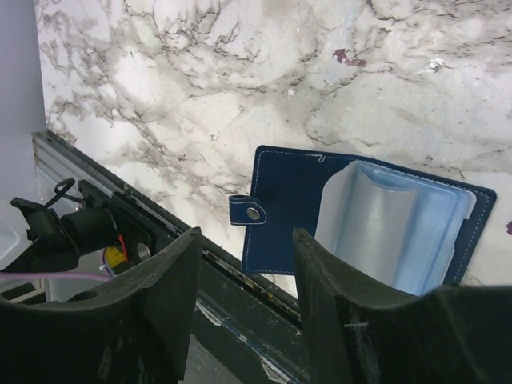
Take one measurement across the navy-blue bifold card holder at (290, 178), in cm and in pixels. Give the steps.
Physical size ≈ 15.9 cm
Opposite edges: (230, 207), (486, 220)
Apparent size = √((486 - 230)² + (220 - 207)²) = 256 px
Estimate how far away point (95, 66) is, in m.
0.411
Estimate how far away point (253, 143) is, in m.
0.280
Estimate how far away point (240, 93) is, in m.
0.276
